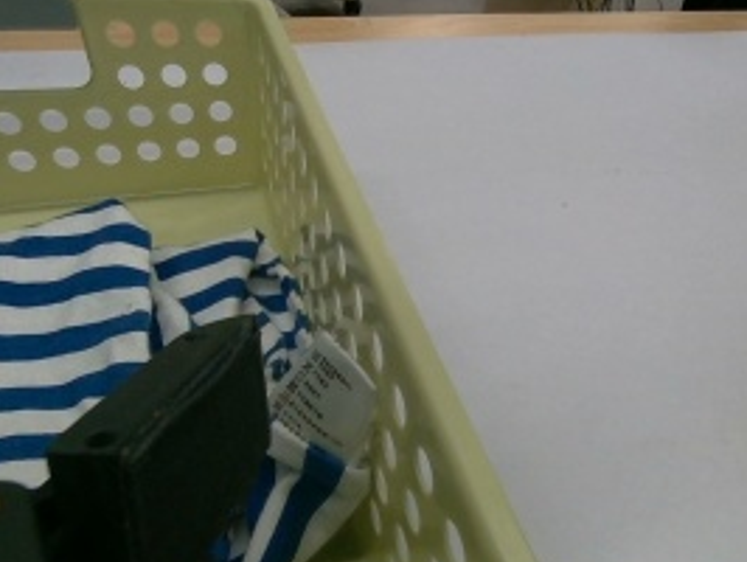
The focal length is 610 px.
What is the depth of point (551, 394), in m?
0.22
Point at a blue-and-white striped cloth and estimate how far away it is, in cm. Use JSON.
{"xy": [9, 324], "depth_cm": 17.7}
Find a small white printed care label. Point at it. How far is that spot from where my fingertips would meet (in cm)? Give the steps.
Where the fingertips would meet: at (507, 346), depth ≈ 11.4 cm
Small white printed care label: at (324, 397), depth ≈ 14.1 cm
Forward = object depth - fingertip depth = 14.1 - 11.4 = 2.7 cm
Right of the fingertips ≈ -4.0 cm
Down from the fingertips ≈ 1.4 cm
Total distance = √(forward² + right² + down²) = √(2.7² + (-4.0)² + 1.4²) = 5.0 cm
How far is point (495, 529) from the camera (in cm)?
9.3
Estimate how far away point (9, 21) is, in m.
0.20
